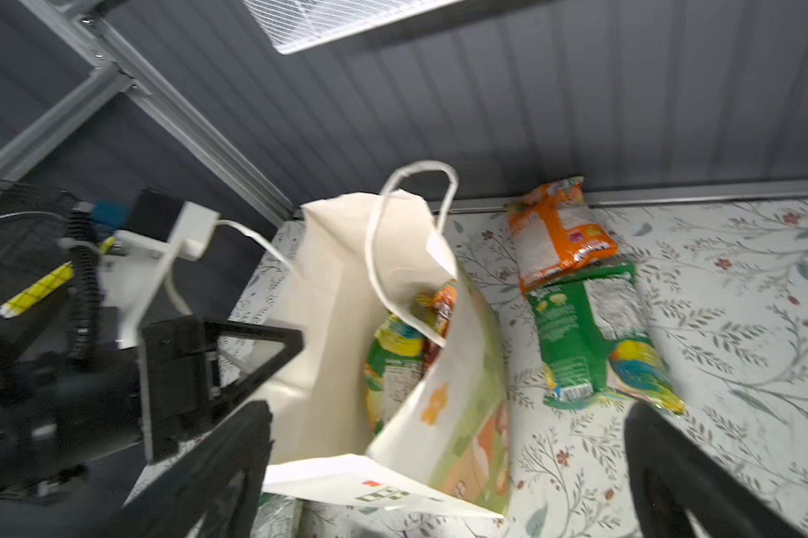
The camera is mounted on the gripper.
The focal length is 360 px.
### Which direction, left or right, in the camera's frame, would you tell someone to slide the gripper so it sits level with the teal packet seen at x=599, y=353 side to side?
Right

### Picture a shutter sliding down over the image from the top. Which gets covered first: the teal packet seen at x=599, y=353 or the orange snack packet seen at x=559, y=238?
The orange snack packet

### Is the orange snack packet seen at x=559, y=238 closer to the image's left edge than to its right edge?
No

